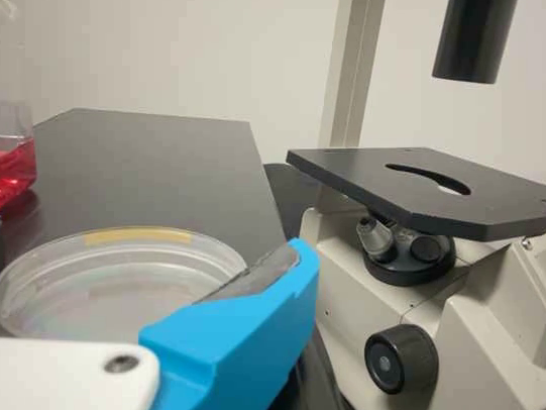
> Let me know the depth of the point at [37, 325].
17.3 centimeters
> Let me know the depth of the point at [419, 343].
29.7 centimeters
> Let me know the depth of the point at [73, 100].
103.1 centimeters
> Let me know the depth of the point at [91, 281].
19.9 centimeters
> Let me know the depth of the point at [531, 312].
26.8 centimeters
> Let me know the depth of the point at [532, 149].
57.1 centimeters
